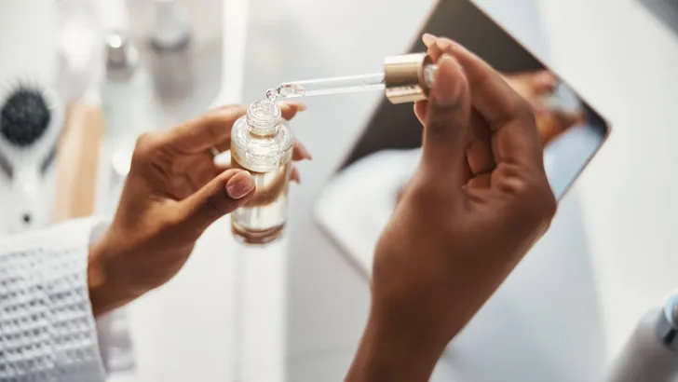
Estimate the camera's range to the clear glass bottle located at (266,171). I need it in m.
0.542 m from the camera.
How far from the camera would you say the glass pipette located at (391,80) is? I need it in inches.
Close to 19.6 in.
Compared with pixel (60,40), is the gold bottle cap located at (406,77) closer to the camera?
yes
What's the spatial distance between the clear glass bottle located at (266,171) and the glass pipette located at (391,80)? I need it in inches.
I'd say 3.5 in.
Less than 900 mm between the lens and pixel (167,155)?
yes
